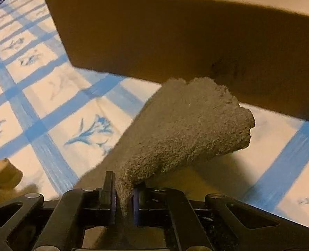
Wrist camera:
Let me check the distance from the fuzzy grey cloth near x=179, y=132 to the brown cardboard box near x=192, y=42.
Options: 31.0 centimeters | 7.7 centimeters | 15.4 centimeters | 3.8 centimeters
15.4 centimeters
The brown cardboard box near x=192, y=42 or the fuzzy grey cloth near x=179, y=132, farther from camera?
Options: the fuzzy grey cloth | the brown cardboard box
the brown cardboard box
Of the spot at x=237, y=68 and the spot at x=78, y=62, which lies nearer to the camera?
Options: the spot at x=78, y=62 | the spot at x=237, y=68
the spot at x=237, y=68
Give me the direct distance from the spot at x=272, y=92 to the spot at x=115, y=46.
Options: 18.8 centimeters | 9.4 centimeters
18.8 centimeters
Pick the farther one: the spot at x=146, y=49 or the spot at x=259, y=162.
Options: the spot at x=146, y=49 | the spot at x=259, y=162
the spot at x=146, y=49
